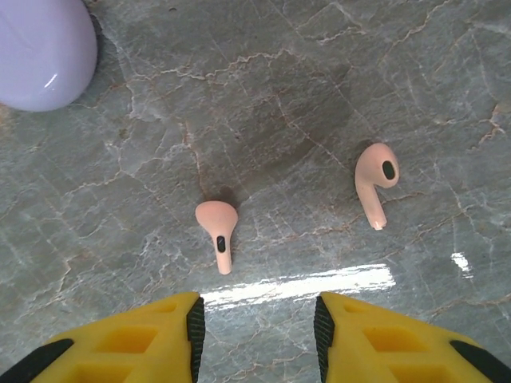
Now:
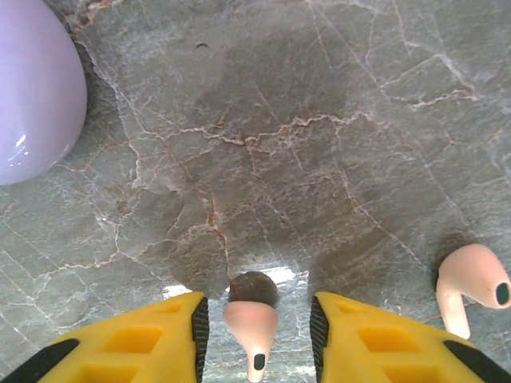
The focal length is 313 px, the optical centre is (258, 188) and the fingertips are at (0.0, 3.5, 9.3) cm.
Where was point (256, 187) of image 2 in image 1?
[216, 112]
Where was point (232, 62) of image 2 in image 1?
[193, 19]
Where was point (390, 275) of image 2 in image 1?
[322, 178]
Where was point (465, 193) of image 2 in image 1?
[368, 106]
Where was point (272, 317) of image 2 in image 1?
[233, 214]
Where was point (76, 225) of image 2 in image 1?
[91, 150]
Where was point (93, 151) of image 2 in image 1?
[102, 92]
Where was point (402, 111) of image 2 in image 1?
[313, 46]
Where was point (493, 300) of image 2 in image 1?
[383, 177]
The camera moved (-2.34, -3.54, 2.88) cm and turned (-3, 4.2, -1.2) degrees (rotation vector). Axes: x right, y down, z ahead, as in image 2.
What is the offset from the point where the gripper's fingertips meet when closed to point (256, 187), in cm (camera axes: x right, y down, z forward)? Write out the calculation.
Match in image 1: (216, 112)
Lens distortion: small
Without the rotation = (216, 112) rotated by (3, -4.2, 1.2) degrees = (193, 92)
Shift in y = 92 - 187 = -95 px
Pixels from centre = 92 - 188 = -96 px
Depth = (focal length · move down - pixels from centre · move ahead) / shift = (313 · (-3.54) - (-96) · 2.88) / (-95) = (-1108.02 - (-276.48)) / (-95) = -831.54 / (-95) = 8.8 cm
Right of the camera = (x - centre x) · depth / focal length = (256 - 258) · 8.8 / 313 = -0.1 cm
Down from the camera = (y - centre y) · depth / focal length = (187 - 188) · 8.8 / 313 = 0.0 cm
From the fingertips = (right, down, depth) - fingertips = (-0.1, 0.0, 8.8) - (0.0, 3.5, 9.3) = (-0.1, -3.5, -0.5) cm
Would closing now pinch that exact spot? no
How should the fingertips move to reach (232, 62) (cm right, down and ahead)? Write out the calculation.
Match in image 1: (193, 19)
Lens distortion: small
Without the rotation = (193, 19) rotated by (3, -4.2, 1.2) degrees = (170, -8)
Shift in y = -8 - 62 = -70 px
Pixels from centre = -8 - 188 = -196 px
Depth = (focal length · move down - pixels from centre · move ahead) / shift = (313 · (-3.54) - (-196) · 2.88) / (-70) = (-1108.02 - (-564.48)) / (-70) = -543.54 / (-70) = 7.8 cm
Right of the camera = (x - centre x) · depth / focal length = (232 - 258) · 7.8 / 313 = -0.6 cm
Down from the camera = (y - centre y) · depth / focal length = (62 - 188) · 7.8 / 313 = -3.1 cm
From the fingertips = (right, down, depth) - fingertips = (-0.6, -3.1, 7.8) - (0.0, 3.5, 9.3) = (-0.6, -6.6, -1.5) cm
Would closing now pinch that exact spot? no
